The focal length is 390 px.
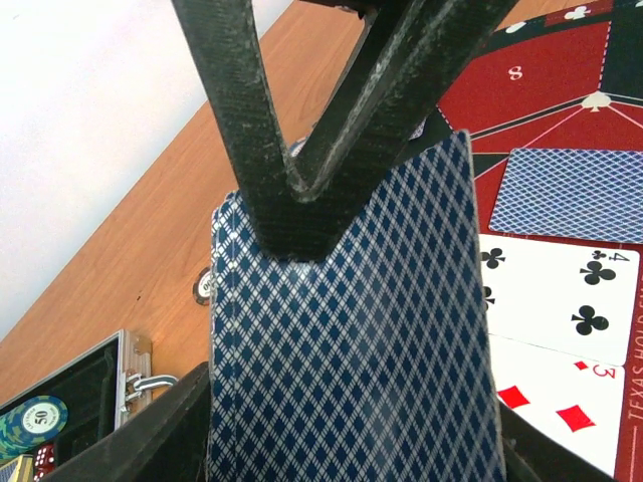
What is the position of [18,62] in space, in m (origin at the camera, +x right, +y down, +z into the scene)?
(-0.317, -0.190, 0.411)

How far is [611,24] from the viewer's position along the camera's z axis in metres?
0.275

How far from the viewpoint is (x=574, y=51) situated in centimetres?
28.0

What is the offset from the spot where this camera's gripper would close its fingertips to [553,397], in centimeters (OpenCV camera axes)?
(11.2, 4.0, 9.2)

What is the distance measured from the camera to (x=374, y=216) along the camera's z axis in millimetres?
78

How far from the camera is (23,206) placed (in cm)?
46.6

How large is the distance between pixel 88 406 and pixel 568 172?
16.31 inches

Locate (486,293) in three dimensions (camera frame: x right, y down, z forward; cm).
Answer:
(9.7, 3.0, 22.6)

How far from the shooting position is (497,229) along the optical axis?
0.242 metres

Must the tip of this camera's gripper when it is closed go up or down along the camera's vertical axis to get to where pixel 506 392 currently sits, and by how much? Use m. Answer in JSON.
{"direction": "down", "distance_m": 0.041}

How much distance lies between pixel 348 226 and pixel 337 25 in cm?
46.6

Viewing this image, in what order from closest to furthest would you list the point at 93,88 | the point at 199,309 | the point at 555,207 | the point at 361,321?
the point at 361,321, the point at 555,207, the point at 199,309, the point at 93,88

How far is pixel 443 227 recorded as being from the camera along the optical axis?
78 millimetres

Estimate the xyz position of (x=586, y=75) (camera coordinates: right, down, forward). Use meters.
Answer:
(0.183, -0.113, 0.265)

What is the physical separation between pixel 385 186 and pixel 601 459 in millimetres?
178

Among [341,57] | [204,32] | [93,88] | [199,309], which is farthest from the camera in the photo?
[93,88]

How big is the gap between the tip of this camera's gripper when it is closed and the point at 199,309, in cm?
27.1

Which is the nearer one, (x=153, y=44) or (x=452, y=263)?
(x=452, y=263)

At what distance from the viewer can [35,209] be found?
0.476m

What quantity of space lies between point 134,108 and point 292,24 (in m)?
0.237

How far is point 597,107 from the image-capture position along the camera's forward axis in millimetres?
250

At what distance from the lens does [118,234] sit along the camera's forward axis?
1.570ft

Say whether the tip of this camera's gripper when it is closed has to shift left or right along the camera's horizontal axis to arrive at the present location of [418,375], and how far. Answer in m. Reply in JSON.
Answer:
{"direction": "right", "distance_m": 0.018}

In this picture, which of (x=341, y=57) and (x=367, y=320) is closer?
(x=367, y=320)

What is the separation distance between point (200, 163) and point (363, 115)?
425mm

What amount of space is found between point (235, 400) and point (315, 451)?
0.74 inches

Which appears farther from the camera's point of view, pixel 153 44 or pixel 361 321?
pixel 153 44
